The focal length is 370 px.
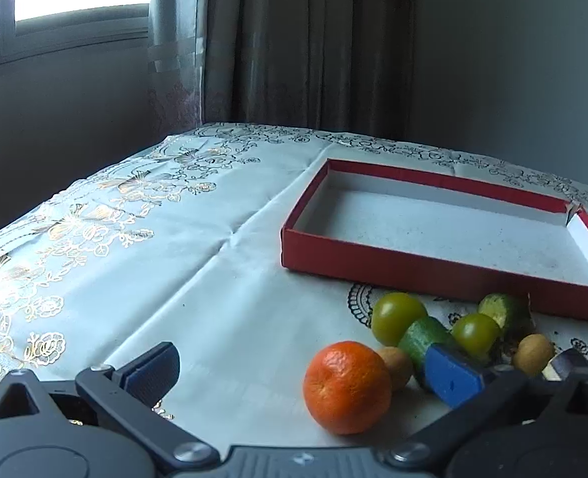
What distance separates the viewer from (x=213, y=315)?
24.3 cm

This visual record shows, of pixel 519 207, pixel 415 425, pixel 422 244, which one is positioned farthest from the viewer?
pixel 519 207

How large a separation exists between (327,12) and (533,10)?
0.682 m

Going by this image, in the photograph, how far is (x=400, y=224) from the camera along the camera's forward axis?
0.357 m

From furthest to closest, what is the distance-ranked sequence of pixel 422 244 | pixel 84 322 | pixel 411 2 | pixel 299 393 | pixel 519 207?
1. pixel 411 2
2. pixel 519 207
3. pixel 422 244
4. pixel 84 322
5. pixel 299 393

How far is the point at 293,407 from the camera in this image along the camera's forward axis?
0.181 m

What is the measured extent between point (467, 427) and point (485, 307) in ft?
0.627

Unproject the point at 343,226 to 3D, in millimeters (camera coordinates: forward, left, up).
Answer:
(351, -47, 12)

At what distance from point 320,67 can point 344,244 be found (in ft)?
2.623

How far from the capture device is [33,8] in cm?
55.3

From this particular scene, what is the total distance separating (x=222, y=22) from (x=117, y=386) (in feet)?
2.593

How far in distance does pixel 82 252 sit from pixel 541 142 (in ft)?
4.093

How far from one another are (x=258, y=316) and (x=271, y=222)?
5.16 inches

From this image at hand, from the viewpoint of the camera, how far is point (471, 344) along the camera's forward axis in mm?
192

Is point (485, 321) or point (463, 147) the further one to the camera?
point (463, 147)

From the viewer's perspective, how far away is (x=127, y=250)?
1.022 ft

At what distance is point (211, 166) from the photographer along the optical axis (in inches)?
20.03

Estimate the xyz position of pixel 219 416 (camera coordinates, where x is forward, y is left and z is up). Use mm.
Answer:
(172, 39, -90)

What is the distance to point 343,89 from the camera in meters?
0.994

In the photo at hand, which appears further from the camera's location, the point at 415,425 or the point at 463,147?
the point at 463,147

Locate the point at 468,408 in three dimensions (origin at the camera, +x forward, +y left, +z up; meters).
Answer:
(0.072, -0.040, -0.039)

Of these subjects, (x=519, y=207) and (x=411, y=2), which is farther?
(x=411, y=2)

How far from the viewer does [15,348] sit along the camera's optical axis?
195mm
